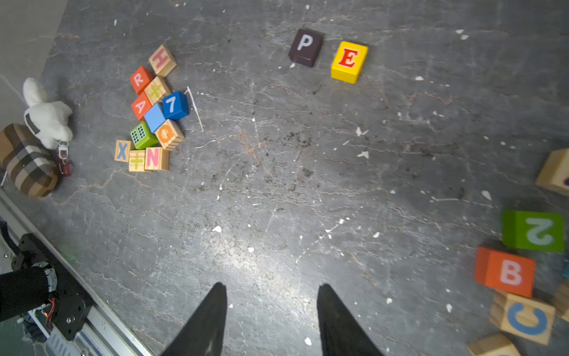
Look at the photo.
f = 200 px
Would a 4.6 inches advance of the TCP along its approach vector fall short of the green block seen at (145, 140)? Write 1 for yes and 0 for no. 1
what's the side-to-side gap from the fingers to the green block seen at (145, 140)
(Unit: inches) Left 7.3 inches.
